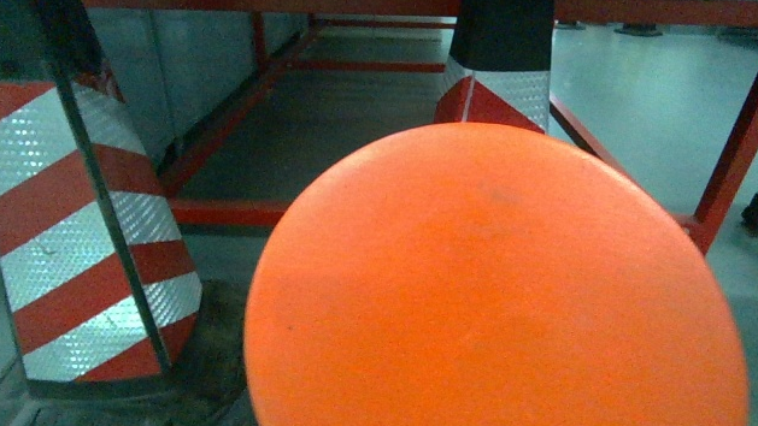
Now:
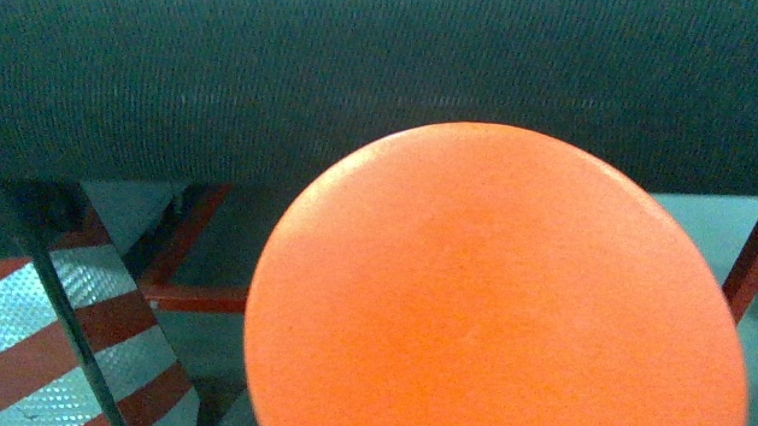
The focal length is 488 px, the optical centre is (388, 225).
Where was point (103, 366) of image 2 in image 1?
[116, 206]
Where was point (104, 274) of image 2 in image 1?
[117, 126]
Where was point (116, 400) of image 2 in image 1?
[128, 242]
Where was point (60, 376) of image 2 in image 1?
[78, 209]
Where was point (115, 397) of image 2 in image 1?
[126, 240]
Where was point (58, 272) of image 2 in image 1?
[77, 103]
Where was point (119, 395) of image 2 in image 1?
[131, 239]
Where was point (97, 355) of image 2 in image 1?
[111, 194]
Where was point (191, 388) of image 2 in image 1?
[194, 271]
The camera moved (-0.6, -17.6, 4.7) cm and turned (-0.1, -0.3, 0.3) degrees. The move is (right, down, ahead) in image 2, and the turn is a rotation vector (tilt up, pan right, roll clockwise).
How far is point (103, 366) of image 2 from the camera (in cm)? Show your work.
Match in image 1: (116, 206)
Lens distortion: small
With the camera's turn undone = (116, 206) rotated by (0.1, 0.3, -0.3) degrees = (119, 207)
Shift in y = 207 − 366 = -159 px
Pixels from centre = 207 − 225 = -18 px
Depth = (focal length × move down − pixels from centre × move ahead) ÷ shift = (488 × (-17.6) − (-18) × 4.7) ÷ (-159) = (-8588.8 − (-84.6)) ÷ (-159) = -8504.2 ÷ (-159) = 53.5 cm
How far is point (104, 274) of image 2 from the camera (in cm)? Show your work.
Match in image 1: (117, 126)
Lens distortion: small
With the camera's turn undone = (117, 126) rotated by (0.1, 0.3, -0.3) degrees = (120, 127)
Shift in y = 127 − 274 = -147 px
Pixels from centre = 127 − 225 = -98 px
Depth = (focal length × move down − pixels from centre × move ahead) ÷ shift = (488 × (-17.6) − (-98) × 4.7) ÷ (-147) = (-8588.8 − (-460.6)) ÷ (-147) = -8128.2 ÷ (-147) = 55.3 cm
